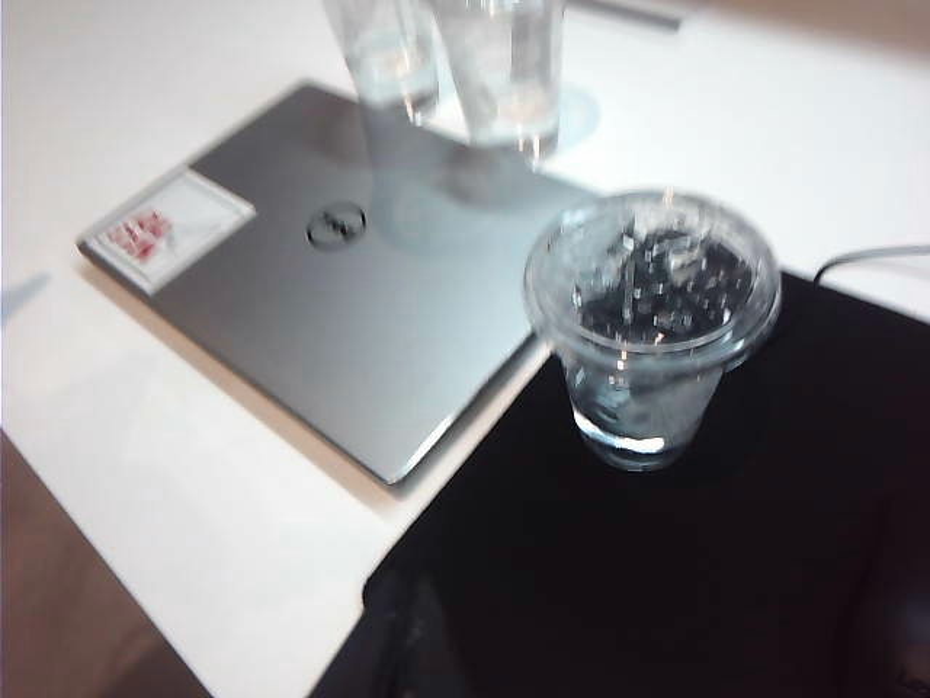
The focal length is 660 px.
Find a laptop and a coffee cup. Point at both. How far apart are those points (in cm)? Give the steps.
Laptop: at (349, 307), depth: about 39.7 cm
Coffee cup: at (648, 329), depth: about 24.3 cm
Gap in the image plane: about 14.0 cm
Depth gap = 39.7 - 24.3 = 15.4 cm
Distance = sqrt(gap in the image plane^2 + depth gap^2) = sqrt(14.0^2 + 15.4^2) = 20.8 cm
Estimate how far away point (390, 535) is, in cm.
32.5
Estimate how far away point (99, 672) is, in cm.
31.0
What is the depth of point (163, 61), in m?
0.673
